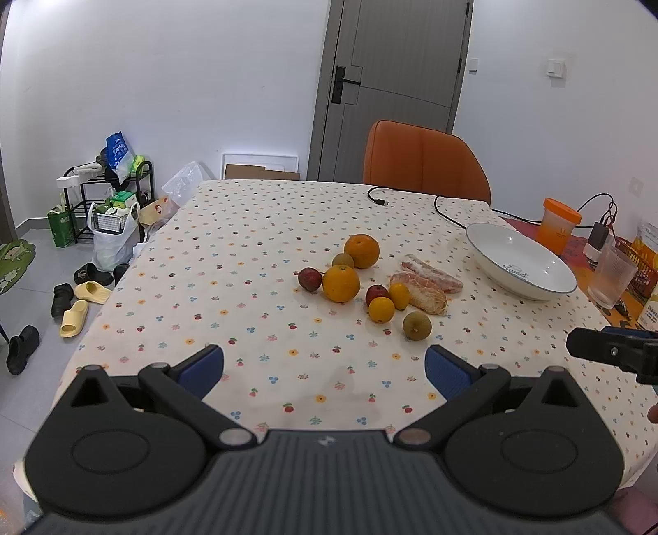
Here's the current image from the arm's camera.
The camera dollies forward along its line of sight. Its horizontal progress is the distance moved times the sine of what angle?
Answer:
58 deg
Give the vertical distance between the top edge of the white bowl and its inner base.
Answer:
1.3 inches
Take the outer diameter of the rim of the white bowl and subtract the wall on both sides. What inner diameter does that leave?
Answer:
7.5 inches
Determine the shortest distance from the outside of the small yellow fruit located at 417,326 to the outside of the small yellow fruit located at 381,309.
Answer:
0.6 inches
